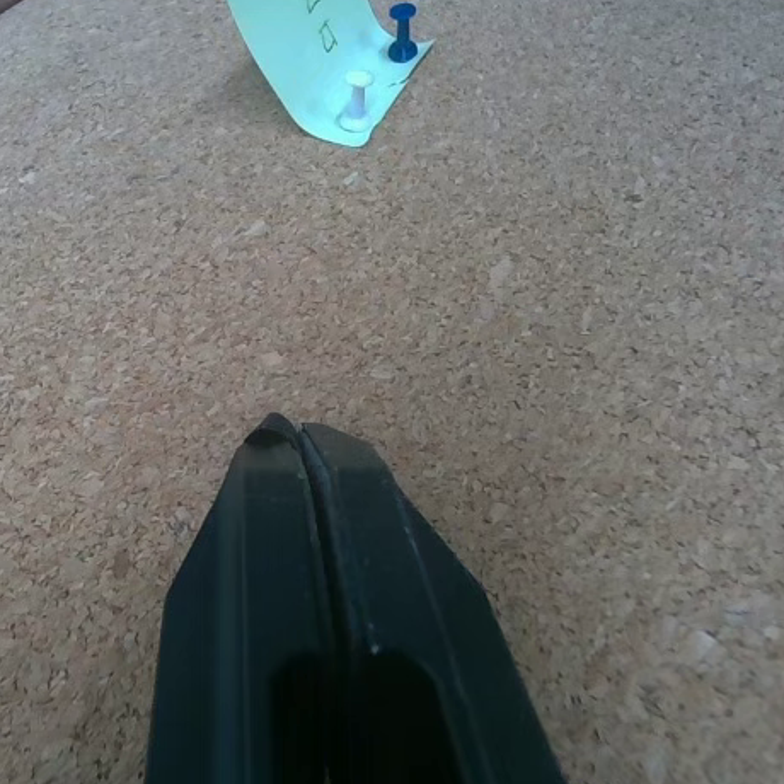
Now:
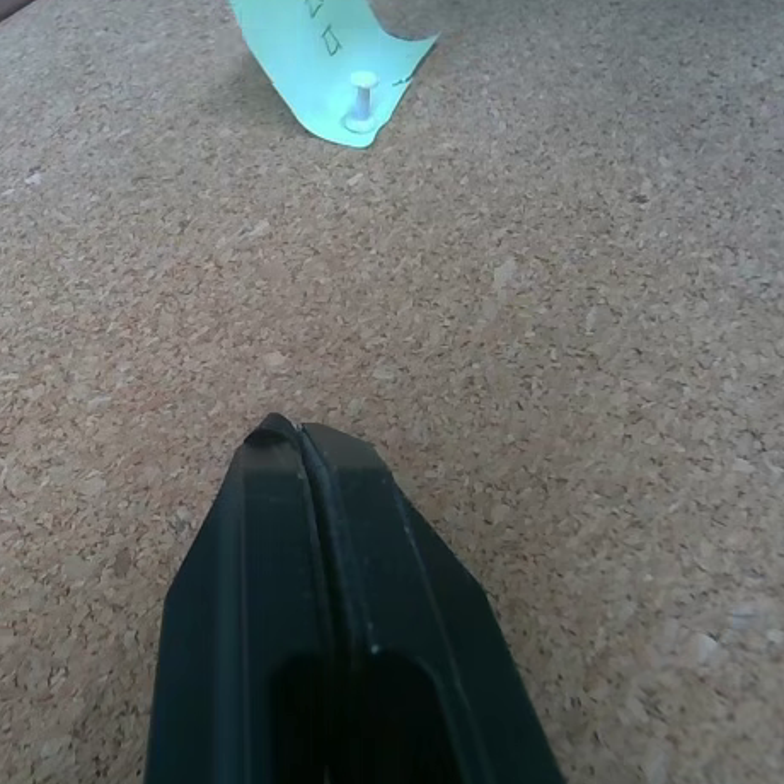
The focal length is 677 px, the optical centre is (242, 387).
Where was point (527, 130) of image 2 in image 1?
[521, 129]
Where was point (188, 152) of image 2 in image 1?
[183, 151]
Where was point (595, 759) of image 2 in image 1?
[596, 756]
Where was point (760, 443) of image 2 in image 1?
[755, 441]
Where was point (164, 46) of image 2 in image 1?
[157, 45]
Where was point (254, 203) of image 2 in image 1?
[250, 203]
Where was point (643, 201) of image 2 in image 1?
[637, 201]
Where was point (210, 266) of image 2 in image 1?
[206, 266]
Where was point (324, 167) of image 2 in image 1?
[320, 167]
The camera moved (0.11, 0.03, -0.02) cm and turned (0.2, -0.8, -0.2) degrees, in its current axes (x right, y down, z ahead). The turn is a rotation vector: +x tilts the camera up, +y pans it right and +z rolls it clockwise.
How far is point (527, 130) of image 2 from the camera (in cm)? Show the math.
Match in image 1: (521, 129)
Lens distortion: small
With the camera's turn undone = (521, 129) rotated by (-0.2, 0.8, 0.2) degrees = (533, 131)
Shift in x = 533 - 527 = 6 px, too small to triangulate
Depth ≈ 15.0 cm
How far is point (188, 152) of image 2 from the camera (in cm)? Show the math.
Match in image 1: (183, 151)
Lens distortion: small
With the camera's turn undone = (183, 151) rotated by (-0.2, 0.8, 0.2) degrees = (193, 154)
Shift in x = 193 - 188 = 5 px, too small to triangulate
Depth ≈ 16.1 cm
